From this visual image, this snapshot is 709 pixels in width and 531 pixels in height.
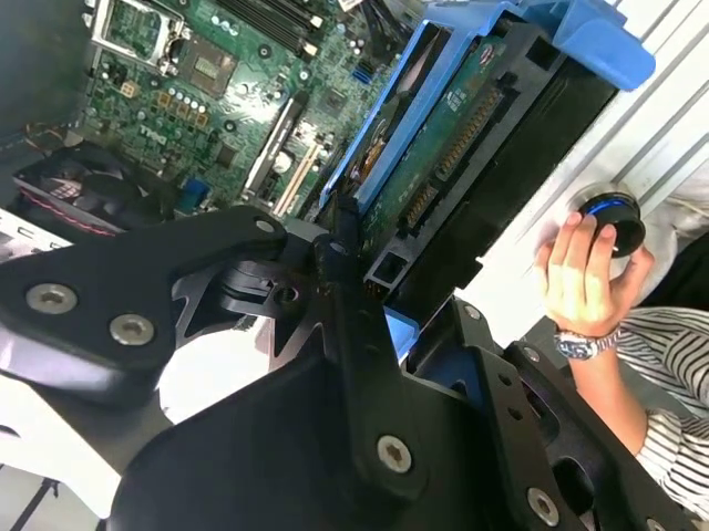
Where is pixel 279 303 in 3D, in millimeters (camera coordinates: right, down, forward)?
(-18, 10, 107)

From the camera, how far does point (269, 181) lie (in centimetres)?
42.8

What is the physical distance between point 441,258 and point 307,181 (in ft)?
1.070

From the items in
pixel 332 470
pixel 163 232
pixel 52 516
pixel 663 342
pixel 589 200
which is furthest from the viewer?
pixel 52 516

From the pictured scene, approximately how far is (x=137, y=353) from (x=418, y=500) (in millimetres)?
45

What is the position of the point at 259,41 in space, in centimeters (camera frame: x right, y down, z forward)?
(-7.9, -19.1, 37.4)

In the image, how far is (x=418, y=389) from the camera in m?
0.087

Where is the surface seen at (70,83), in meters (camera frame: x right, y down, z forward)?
(-0.246, -0.157, 0.379)

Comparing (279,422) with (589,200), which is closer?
(279,422)

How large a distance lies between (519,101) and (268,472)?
0.300 ft

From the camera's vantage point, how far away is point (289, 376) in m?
0.077

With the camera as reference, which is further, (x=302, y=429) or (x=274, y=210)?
(x=274, y=210)

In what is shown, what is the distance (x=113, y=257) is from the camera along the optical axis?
7.7 centimetres

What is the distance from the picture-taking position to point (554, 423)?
0.101 meters

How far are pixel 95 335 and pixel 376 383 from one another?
0.043 meters

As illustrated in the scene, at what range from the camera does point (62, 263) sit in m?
0.070

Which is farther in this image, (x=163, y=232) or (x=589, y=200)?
(x=589, y=200)

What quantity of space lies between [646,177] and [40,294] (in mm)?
514

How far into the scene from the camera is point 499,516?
0.212 ft

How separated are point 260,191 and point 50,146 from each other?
178 millimetres

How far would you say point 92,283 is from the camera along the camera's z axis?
0.070 meters

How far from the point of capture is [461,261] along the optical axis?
0.397ft

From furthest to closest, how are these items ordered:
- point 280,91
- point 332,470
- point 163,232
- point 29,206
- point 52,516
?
point 52,516
point 280,91
point 29,206
point 163,232
point 332,470
